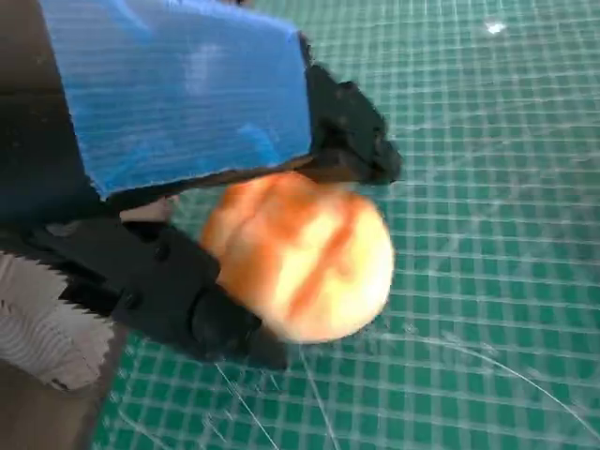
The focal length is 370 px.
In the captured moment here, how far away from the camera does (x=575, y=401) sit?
5.14 inches

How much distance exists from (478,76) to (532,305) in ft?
0.45

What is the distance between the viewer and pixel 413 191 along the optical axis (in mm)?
183

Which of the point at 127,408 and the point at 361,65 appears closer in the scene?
the point at 127,408

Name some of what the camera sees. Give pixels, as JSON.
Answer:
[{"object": "round bread roll", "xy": [304, 258]}]

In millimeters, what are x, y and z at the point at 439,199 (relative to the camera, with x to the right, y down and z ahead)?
(68, -14, 178)

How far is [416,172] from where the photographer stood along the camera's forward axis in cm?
18.8

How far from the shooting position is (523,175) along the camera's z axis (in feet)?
0.58

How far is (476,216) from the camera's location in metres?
0.17

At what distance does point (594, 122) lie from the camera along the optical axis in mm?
187

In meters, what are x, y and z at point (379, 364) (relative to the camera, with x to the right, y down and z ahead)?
(0.032, 0.055, 0.147)

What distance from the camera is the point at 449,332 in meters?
0.15

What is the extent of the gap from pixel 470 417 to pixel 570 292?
6.6cm

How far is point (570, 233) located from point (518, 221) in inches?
0.82

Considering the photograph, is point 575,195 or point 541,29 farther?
point 541,29

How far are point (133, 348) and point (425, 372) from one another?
0.13 m

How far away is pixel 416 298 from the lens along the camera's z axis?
15.7 centimetres
